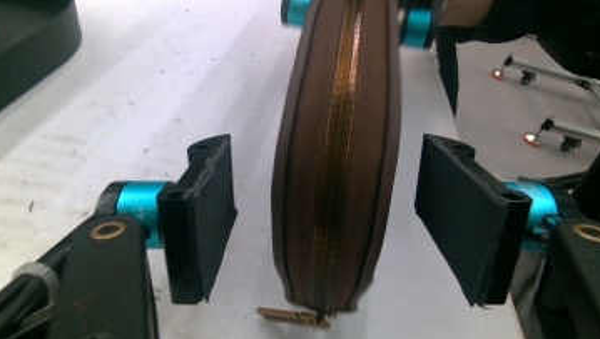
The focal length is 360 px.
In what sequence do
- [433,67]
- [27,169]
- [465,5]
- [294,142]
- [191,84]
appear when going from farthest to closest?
1. [433,67]
2. [465,5]
3. [191,84]
4. [27,169]
5. [294,142]

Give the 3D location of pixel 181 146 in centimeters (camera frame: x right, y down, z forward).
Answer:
(-6.8, -1.4, 20.7)

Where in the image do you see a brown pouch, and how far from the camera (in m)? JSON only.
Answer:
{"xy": [336, 151], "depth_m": 0.097}

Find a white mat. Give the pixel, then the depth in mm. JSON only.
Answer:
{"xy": [132, 101], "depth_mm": 227}

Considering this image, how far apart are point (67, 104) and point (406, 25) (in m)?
0.197

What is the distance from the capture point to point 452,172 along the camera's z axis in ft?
0.285

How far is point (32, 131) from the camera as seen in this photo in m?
0.192

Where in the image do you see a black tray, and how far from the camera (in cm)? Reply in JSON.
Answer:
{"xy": [7, 50], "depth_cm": 19.0}

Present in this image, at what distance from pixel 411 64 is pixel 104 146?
0.917ft

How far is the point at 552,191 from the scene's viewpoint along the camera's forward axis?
0.081m

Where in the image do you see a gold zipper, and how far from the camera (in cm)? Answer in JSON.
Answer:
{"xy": [341, 126], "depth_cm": 9.7}

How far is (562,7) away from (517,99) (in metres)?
2.150

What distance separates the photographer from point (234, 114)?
0.238m

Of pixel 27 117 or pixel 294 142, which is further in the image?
pixel 27 117

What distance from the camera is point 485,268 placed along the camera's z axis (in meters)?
0.074

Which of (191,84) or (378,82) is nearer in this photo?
(378,82)

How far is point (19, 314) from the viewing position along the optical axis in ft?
0.197

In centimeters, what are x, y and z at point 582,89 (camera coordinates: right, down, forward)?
(190.2, -54.2, 244.0)

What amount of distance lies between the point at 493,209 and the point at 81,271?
75 millimetres

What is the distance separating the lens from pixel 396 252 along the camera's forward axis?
18.4 centimetres

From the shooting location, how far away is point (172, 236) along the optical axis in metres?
0.077
